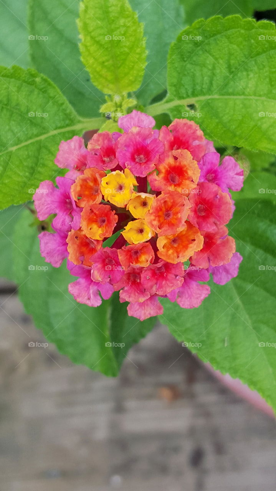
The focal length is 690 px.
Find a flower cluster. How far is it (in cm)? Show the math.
Position in the image: (141, 215)
Edges: (38, 215), (231, 215)
Apparent span = 231 − 38 = 193 px
Real span ≈ 3.5 cm
Depth = focal length × real span ÷ apparent span = 690 × 3.5 ÷ 193 = 12.5 cm
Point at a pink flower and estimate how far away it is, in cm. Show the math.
Position in the image: (57, 204)
Edges: (43, 180), (75, 229)
Apparent span = √((75 − 43)² + (229 − 180)²) = 59 px
Real span ≈ 1.1 cm
Depth = focal length × real span ÷ apparent span = 690 × 1.1 ÷ 59 = 12.9 cm
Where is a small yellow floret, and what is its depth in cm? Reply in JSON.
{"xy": [118, 187], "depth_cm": 12.0}
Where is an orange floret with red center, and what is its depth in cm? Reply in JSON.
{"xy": [175, 173], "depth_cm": 12.1}
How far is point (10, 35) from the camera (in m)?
0.164
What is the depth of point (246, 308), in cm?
14.6
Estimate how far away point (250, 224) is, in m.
0.149
